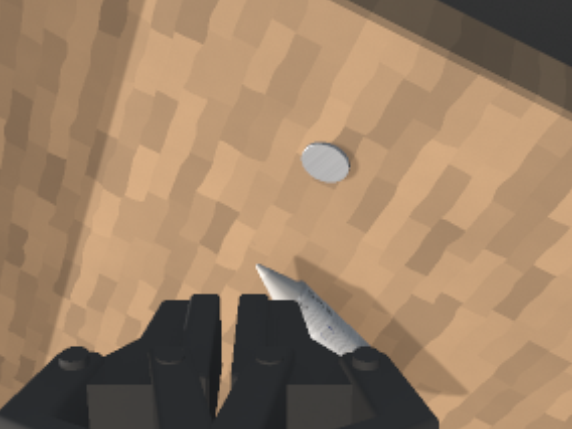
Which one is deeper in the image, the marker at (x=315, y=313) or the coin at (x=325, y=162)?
The marker sits farther back.
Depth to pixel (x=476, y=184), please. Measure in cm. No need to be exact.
Its depth is about 33 cm.
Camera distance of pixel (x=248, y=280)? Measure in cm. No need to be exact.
About 42 cm.
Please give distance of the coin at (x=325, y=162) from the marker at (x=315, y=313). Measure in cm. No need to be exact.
About 8 cm, straight-line.
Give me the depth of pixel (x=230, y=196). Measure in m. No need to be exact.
Close to 0.38 m.
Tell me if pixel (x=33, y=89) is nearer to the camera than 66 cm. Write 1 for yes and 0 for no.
1
